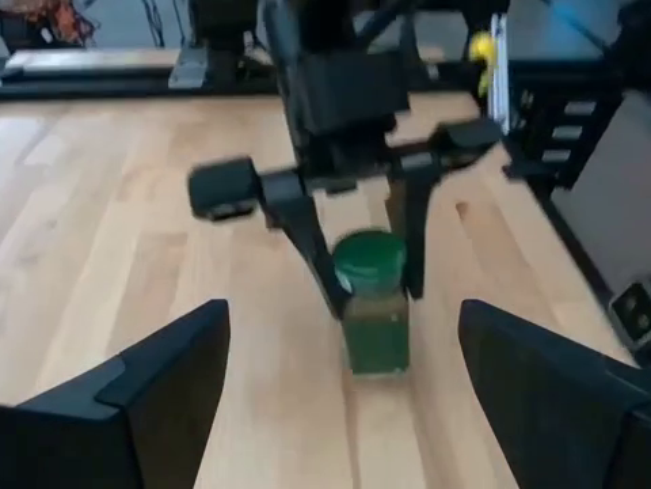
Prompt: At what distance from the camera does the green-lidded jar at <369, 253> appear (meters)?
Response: It's about 0.259 m away.

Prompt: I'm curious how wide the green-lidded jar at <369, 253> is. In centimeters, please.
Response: 3.4 cm or so.

